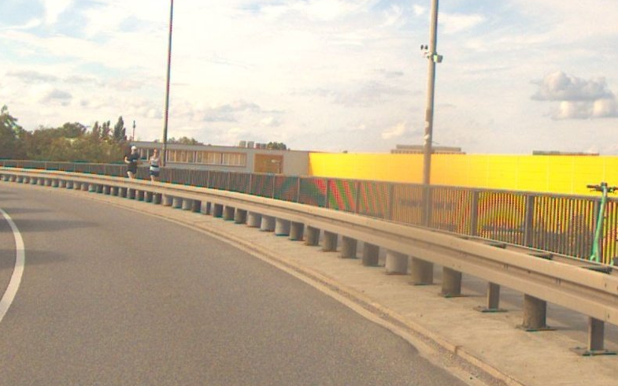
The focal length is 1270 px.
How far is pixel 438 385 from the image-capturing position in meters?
8.62

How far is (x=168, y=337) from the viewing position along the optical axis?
1067cm

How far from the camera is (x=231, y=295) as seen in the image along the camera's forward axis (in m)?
14.1

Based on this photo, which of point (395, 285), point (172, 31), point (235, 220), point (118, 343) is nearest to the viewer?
point (118, 343)

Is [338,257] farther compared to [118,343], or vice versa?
[338,257]

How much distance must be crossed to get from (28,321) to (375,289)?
422 cm

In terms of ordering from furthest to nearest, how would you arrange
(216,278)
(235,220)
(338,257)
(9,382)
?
(235,220), (338,257), (216,278), (9,382)

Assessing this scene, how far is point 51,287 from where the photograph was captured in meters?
14.7

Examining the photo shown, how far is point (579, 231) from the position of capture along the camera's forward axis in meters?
17.3

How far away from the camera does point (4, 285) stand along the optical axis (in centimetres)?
1505

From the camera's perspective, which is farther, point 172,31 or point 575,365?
point 172,31

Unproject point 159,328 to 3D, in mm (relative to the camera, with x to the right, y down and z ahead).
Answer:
(-1325, 1137, 11276)

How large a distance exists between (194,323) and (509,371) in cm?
369

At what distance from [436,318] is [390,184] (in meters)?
15.0

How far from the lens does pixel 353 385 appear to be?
8.70 meters

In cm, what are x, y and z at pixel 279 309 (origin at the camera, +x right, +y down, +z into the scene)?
(-31, 113, 1298)

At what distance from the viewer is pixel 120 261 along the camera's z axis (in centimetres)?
1849

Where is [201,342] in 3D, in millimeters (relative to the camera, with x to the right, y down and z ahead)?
(-893, 1171, 10515)

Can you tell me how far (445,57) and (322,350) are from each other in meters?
15.5

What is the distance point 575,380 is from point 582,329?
2243 mm

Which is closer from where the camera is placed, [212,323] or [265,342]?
[265,342]

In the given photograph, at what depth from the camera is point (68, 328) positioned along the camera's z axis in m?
11.3

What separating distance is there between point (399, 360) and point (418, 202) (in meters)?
15.2
